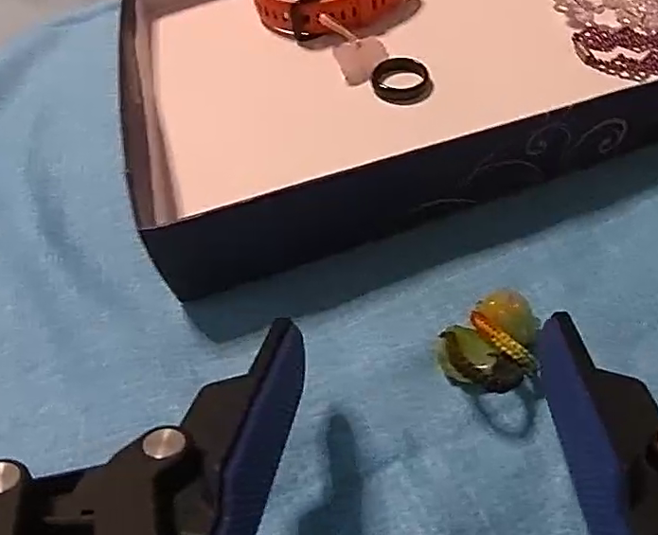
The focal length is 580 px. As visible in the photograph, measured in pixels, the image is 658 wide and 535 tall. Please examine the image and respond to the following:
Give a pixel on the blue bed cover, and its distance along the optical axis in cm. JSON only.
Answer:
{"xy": [36, 233], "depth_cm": 18.7}

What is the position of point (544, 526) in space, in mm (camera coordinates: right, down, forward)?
(46, 61, 118)

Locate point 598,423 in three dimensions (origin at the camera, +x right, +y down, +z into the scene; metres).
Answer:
(0.041, 0.026, 0.082)

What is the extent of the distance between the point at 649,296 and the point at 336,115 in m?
0.12

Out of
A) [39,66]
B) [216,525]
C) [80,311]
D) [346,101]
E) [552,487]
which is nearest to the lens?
[216,525]

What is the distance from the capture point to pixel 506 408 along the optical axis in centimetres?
13.7

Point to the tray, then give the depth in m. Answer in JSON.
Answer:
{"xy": [316, 244], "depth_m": 0.164}

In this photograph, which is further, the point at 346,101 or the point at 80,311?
the point at 346,101

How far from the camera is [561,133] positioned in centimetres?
15.9

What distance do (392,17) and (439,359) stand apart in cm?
16.6

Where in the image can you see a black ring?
[403, 81]

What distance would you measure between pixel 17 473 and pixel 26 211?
0.14m

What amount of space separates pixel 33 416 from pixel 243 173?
10.4 centimetres

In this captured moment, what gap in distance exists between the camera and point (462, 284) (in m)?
0.16

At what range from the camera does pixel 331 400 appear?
14.4 cm

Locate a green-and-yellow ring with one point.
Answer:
(490,347)

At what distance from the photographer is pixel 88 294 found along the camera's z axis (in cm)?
17.1

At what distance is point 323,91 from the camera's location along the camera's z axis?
0.21 m

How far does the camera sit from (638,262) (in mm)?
155

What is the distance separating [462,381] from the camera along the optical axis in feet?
0.47

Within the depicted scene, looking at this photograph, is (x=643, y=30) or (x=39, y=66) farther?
(x=39, y=66)
